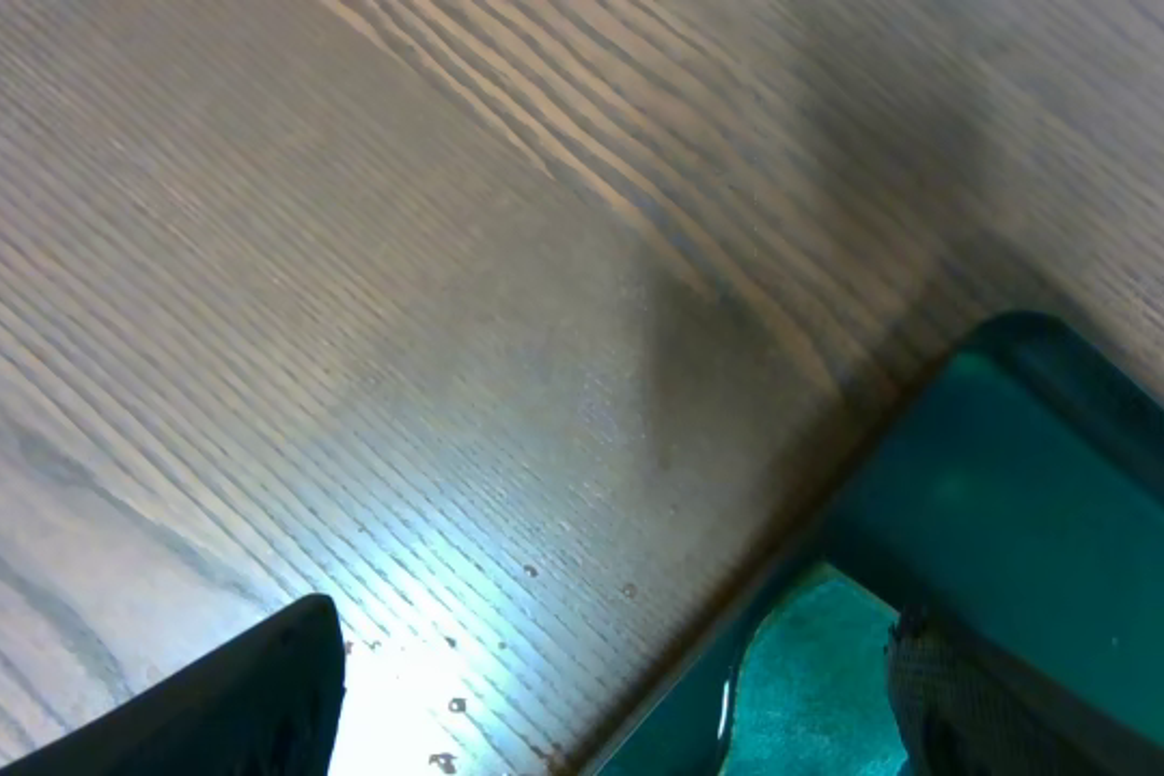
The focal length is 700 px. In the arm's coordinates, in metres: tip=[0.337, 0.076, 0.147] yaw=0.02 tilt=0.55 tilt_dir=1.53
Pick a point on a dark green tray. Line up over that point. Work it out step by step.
Dark green tray: pixel (1040, 514)
Where the gripper would land: (597, 525)
Error right in the image ≈ 0.160 m
Error up in the image ≈ 0.006 m
Image right, in the arm's axes = (cos(yaw), sin(yaw)) = (cos(0.02), sin(0.02)) = (1.000, 0.020)
Image up, in the arm's axes = (-sin(yaw), cos(yaw)) = (-0.020, 1.000)
Move = error right × image right + error up × image up = 0.160 × (1.000, 0.020) + 0.006 × (-0.020, 1.000) = (0.160, 0.009) m
Target = tip + move = (0.337, 0.076) + (0.160, 0.009) = (0.497, 0.085) m
Distance to move = √(0.160² + 0.009²) = 0.160 m
Lined up before the move (within 0.02 m)? 0.160 ≥ 0.02, so no
